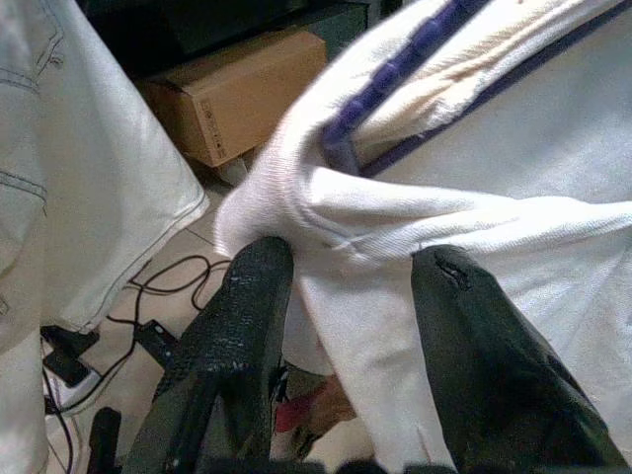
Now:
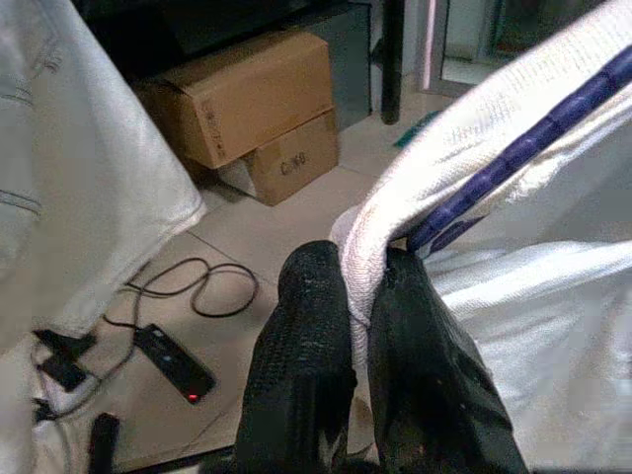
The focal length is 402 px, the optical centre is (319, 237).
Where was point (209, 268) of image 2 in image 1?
[210, 265]
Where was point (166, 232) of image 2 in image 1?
[170, 227]
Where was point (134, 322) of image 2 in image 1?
[136, 319]
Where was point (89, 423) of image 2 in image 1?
[91, 417]
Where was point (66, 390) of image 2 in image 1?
[69, 386]
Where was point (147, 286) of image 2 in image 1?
[149, 284]
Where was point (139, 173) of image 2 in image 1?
[142, 167]
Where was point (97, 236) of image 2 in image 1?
[101, 229]
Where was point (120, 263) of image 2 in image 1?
[124, 256]
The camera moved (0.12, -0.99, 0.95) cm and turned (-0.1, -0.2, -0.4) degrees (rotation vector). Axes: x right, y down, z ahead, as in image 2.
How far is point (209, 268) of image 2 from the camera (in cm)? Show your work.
Match in image 1: (210, 265)
Lens distortion: small
Corrected for the turn = (210, 265) rotated by (0.1, 0.2, 0.4) degrees = (211, 264)
Shift in y = 264 - 268 = -4 px, too small to triangulate
Depth: about 109.2 cm
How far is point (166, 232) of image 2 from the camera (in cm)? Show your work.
Match in image 1: (170, 227)
Lens distortion: small
Corrected for the turn = (170, 227) rotated by (0.1, 0.2, 0.4) degrees = (172, 225)
Shift in y = 225 - 232 = -7 px, too small to triangulate
Depth: about 47.6 cm
